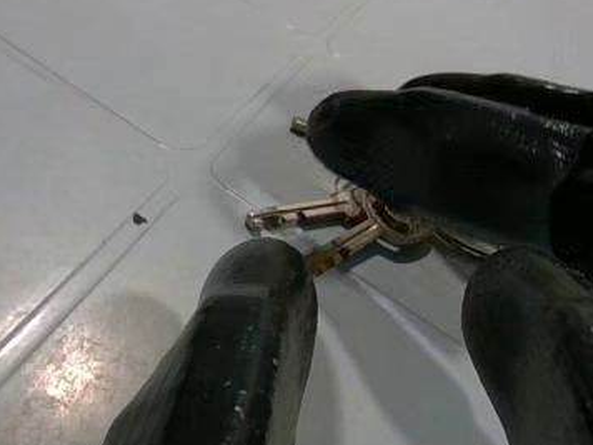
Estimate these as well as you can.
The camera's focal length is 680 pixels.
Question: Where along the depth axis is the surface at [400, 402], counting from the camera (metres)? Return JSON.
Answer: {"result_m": 0.139}

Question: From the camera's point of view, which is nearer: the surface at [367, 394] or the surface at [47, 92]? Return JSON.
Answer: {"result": "surface at [367, 394]"}

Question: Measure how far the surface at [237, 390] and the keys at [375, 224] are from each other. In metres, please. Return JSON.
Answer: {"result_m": 0.115}

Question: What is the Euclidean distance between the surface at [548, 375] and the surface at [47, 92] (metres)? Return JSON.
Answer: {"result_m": 0.151}

